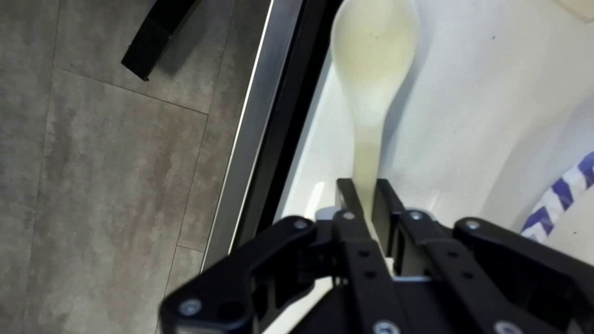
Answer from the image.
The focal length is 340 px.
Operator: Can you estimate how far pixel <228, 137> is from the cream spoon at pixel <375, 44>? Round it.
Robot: 94 cm or so.
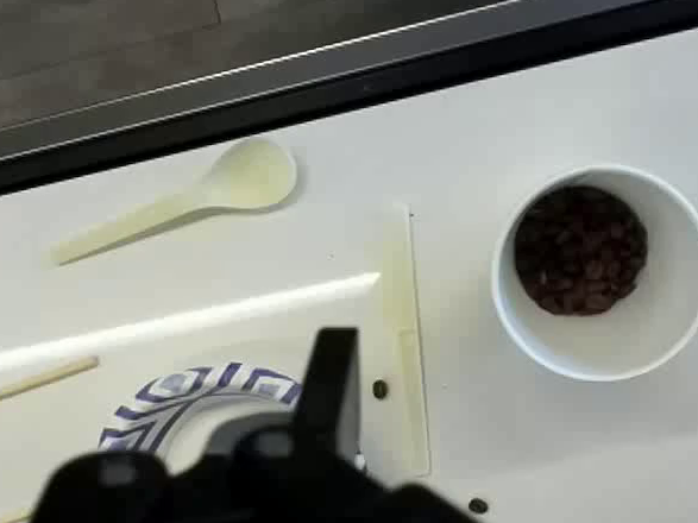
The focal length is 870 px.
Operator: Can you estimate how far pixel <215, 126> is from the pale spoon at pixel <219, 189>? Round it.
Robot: 8 cm or so.
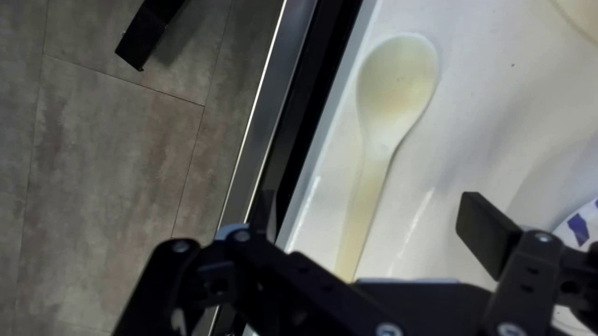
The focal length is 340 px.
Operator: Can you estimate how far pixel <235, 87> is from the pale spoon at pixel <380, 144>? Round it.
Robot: 90 cm or so.
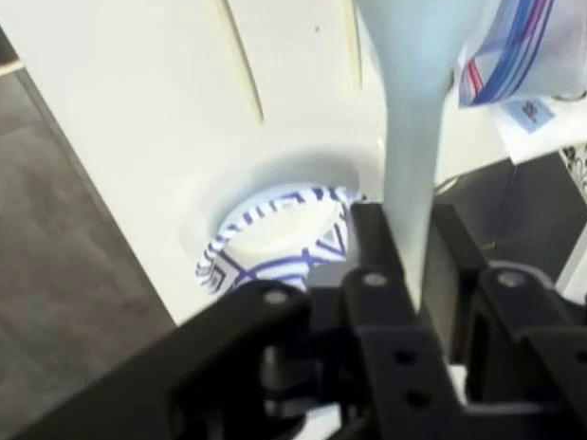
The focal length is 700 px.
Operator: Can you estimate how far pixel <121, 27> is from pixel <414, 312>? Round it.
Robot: 30 cm or so.
